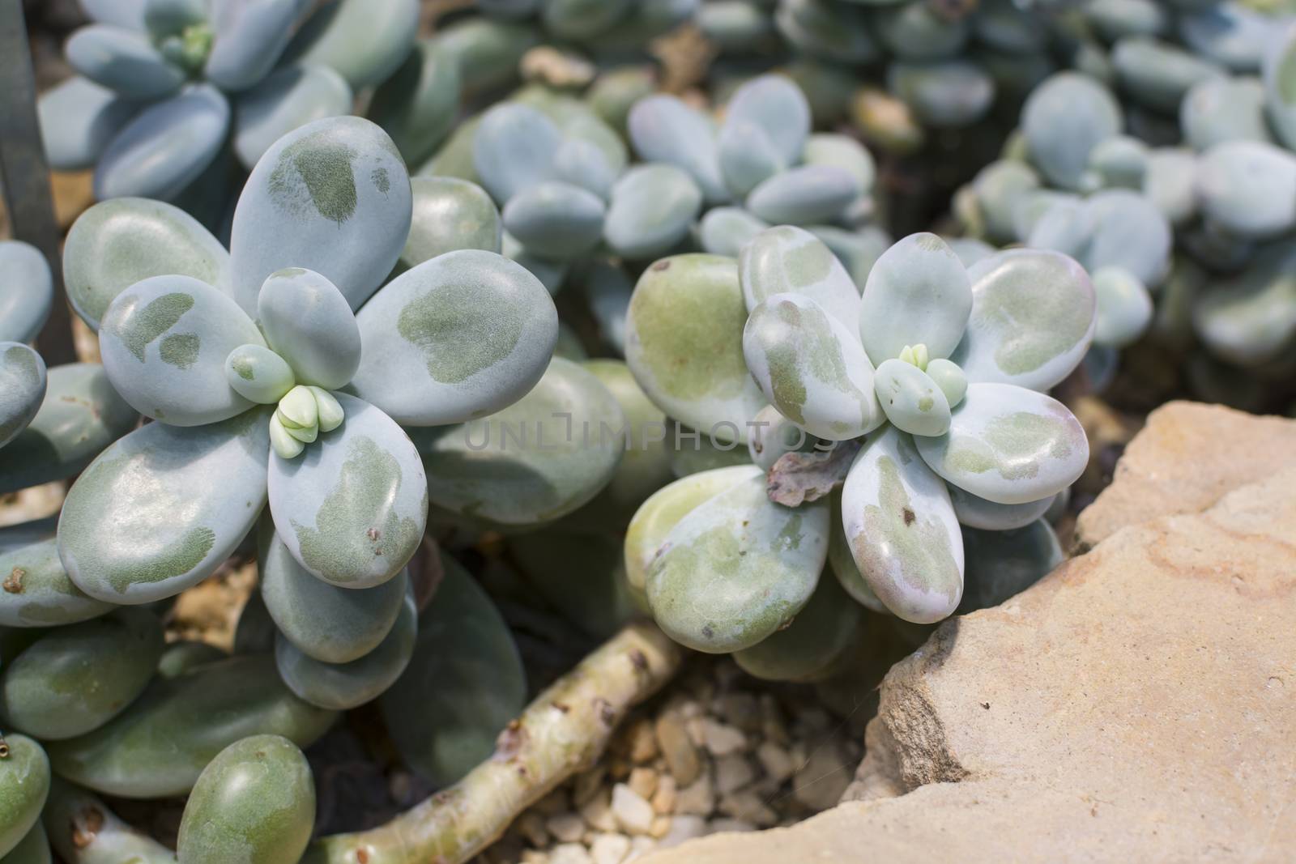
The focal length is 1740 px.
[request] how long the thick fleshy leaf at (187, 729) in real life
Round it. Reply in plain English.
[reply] Taking its longest dimension, the thick fleshy leaf at (187, 729) measures about 6 centimeters.
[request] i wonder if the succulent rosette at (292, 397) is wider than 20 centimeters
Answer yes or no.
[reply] no
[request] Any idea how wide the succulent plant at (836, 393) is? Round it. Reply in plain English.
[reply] The breadth of the succulent plant at (836, 393) is about 10 centimeters.
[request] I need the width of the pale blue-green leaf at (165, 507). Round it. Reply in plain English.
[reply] In reality, the pale blue-green leaf at (165, 507) is 3 centimeters wide.
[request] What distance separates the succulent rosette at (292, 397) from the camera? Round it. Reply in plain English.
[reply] The photo places the succulent rosette at (292, 397) at a depth of 32 centimeters.
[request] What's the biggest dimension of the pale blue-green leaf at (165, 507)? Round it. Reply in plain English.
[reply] The maximum extent of the pale blue-green leaf at (165, 507) is roughly 4 centimeters.
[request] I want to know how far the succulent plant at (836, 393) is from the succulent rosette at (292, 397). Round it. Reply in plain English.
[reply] distance from the succulent plant at (836, 393) to the succulent rosette at (292, 397) is roughly 10 centimeters
